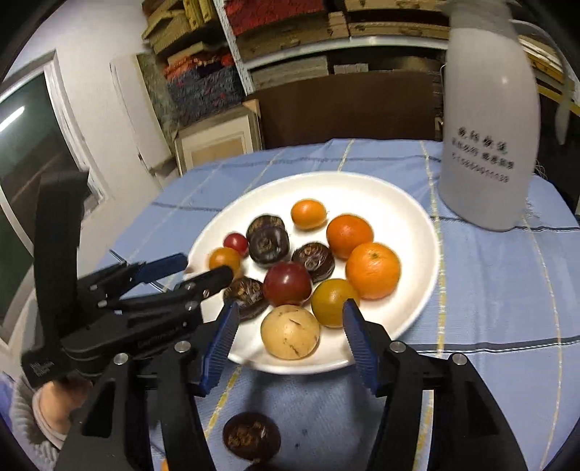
(1) Compute the depth of the dark chestnut seen at (251,437) in camera coordinates.
Solution: ~10.6 cm
(2) Is the tan round fruit seen at (290,332) more distant from the camera than 30 cm? (Y/N)
Solution: N
(3) the depth at the point at (171,414)?
Solution: ~4.1 cm
(4) Where along the depth axis is the point at (204,149), counting from the camera?
Solution: ~114.1 cm
(5) Range to the white plate seen at (406,225)?
Solution: ~20.8 cm
(6) Give me the range from the camera to the point at (428,86).
Solution: ~61.0 cm
(7) please estimate depth for the point at (244,132)
Solution: ~100.9 cm
